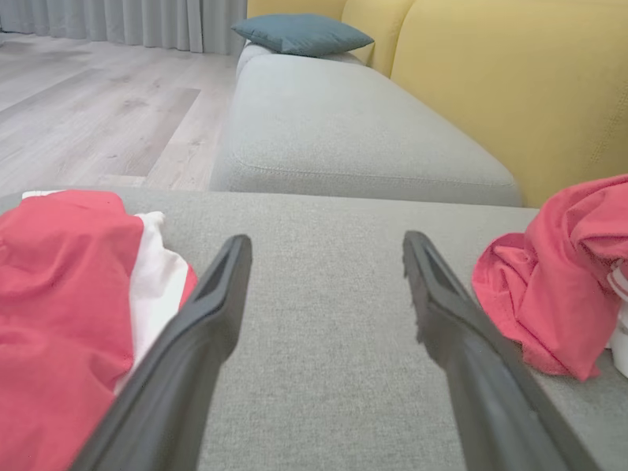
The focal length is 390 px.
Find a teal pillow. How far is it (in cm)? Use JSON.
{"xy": [298, 34], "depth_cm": 159.2}
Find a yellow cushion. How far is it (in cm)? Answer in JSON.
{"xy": [599, 83], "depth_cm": 61.1}
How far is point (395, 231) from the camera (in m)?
0.40
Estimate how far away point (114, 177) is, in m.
1.20
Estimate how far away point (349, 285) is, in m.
0.31
